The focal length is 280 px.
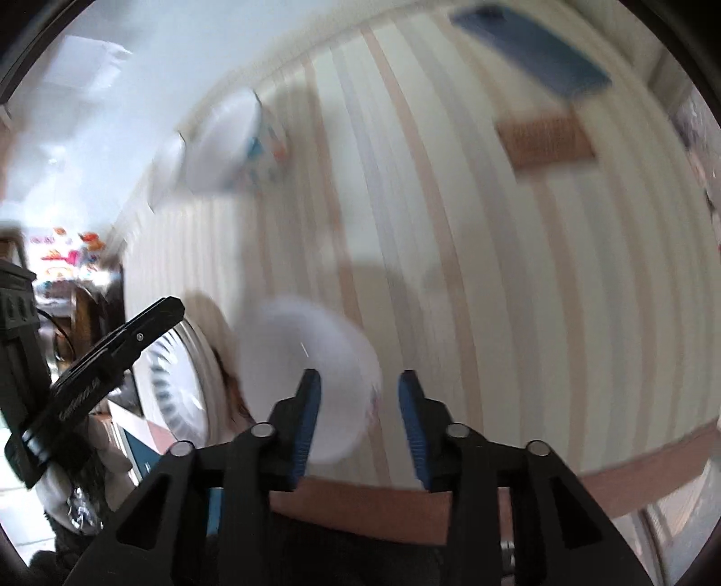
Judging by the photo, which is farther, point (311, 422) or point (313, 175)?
point (313, 175)

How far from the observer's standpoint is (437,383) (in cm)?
18.9

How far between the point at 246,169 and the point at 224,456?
0.760ft

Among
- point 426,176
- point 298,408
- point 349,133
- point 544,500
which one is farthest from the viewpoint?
point 349,133

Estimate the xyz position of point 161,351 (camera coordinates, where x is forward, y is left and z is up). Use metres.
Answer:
(0.333, 0.290, -0.067)

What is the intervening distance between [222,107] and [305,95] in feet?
0.298

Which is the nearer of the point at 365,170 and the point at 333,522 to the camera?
the point at 365,170

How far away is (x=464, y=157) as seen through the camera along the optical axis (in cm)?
17.0

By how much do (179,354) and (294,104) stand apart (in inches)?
13.82

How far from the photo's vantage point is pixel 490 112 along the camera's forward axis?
0.510ft

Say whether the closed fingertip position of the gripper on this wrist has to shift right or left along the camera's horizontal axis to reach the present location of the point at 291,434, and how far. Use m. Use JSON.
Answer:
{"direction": "left", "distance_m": 0.021}

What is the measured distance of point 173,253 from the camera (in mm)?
362

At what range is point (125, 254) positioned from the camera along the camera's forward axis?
0.512 m

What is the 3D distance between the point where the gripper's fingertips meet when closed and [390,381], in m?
0.082

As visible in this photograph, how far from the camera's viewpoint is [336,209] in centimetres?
22.1

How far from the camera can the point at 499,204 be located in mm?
162

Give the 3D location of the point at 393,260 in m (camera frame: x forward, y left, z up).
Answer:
(0.200, -0.026, 0.034)

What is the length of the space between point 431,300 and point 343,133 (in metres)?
0.167

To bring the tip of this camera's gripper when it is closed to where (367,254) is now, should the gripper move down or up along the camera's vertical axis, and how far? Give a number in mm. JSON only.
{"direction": "up", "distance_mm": 76}

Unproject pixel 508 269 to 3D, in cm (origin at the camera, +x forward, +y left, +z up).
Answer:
(16.3, -9.8, 2.4)

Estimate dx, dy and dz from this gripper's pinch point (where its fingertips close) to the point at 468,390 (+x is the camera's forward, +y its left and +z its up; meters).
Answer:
(0.049, -0.076, -0.022)

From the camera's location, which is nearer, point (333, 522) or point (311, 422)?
point (311, 422)

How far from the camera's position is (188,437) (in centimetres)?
31.0

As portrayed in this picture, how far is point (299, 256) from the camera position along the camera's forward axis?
0.240 m

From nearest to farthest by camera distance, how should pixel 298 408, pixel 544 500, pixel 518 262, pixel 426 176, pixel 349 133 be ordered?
pixel 544 500
pixel 298 408
pixel 518 262
pixel 426 176
pixel 349 133

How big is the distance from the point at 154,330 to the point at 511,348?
0.233 meters

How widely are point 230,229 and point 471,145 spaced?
0.859 feet
